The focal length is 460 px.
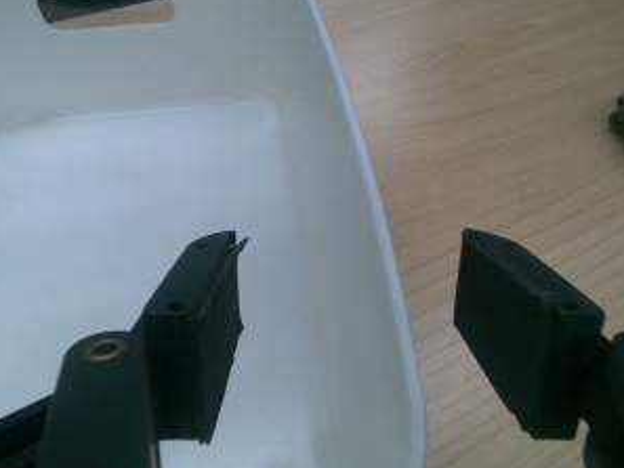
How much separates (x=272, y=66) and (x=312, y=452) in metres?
0.208

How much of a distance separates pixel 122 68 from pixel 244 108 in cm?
7.5

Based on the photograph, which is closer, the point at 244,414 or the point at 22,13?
the point at 244,414

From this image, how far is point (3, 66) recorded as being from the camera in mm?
257

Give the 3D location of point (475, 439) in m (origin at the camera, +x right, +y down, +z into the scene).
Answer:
(0.061, 0.076, 0.168)

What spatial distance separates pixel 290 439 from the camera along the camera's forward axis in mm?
168

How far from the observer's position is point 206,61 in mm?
272

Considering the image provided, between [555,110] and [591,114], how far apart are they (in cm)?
2.2

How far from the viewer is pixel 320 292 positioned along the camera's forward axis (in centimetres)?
20.1

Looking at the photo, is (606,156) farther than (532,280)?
Yes

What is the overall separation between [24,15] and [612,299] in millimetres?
326

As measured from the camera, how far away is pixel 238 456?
0.164m

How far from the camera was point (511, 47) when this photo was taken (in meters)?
0.346

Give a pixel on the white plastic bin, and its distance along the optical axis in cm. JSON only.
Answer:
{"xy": [45, 229], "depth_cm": 22.9}

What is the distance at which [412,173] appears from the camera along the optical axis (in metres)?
0.258

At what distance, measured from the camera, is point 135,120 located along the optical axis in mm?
287

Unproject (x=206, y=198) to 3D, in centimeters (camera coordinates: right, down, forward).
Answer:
(-5.6, -1.9, 24.4)

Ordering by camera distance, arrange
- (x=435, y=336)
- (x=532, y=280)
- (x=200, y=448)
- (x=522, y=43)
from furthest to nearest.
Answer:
1. (x=522, y=43)
2. (x=435, y=336)
3. (x=200, y=448)
4. (x=532, y=280)
